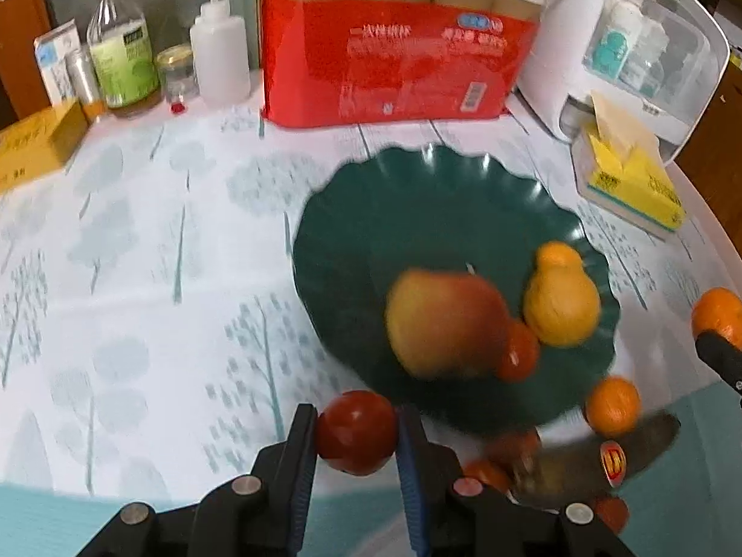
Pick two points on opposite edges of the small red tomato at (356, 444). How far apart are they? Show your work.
Real span ≈ 2.7 cm
Edge pixels: (356, 390), (356, 475)
Span in pixels = 475 − 390 = 85 px
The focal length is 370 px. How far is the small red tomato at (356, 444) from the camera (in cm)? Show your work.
Depth = focal length × real span / span in pixels = 370 × 2.7 / 85 = 11.8 cm
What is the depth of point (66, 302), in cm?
22.6
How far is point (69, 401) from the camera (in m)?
0.192
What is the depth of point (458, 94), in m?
0.328
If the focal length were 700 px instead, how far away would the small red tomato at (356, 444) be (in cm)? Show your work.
Depth = focal length × real span / span in pixels = 700 × 2.7 / 85 = 22.2 cm
